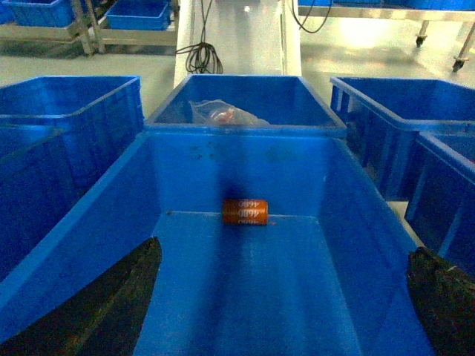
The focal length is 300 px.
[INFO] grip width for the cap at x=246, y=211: 4.4cm
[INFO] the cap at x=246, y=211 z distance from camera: 50.6cm
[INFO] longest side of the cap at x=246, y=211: 7.9cm
